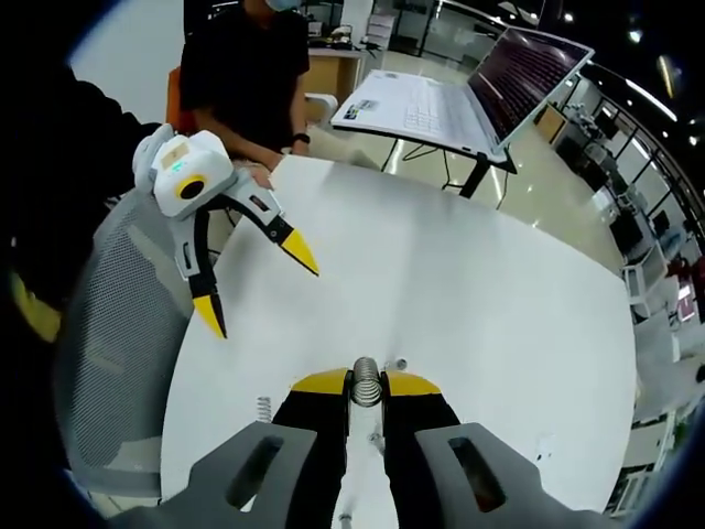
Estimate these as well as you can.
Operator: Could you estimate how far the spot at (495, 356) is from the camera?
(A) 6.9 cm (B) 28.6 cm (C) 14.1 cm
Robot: B
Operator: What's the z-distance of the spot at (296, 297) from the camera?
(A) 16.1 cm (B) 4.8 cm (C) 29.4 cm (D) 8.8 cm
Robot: C
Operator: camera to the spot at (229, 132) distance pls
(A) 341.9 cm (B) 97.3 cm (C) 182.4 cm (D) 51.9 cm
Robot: D
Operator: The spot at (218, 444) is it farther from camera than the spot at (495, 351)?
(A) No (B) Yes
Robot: A
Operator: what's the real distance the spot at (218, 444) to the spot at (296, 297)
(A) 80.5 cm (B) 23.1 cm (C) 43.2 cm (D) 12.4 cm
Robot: B
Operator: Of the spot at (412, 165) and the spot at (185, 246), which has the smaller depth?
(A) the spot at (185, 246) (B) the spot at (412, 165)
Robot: A
